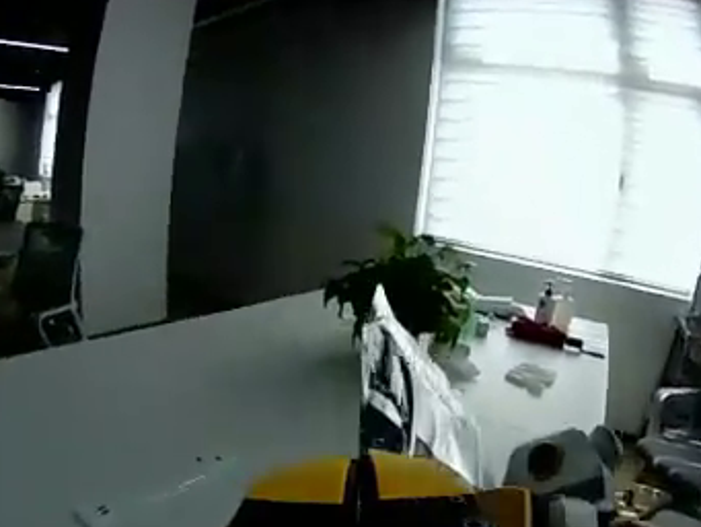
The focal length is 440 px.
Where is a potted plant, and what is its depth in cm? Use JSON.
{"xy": [420, 272], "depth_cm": 108.6}
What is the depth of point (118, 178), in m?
2.601
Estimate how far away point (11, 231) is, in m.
2.249
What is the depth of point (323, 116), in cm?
294.4
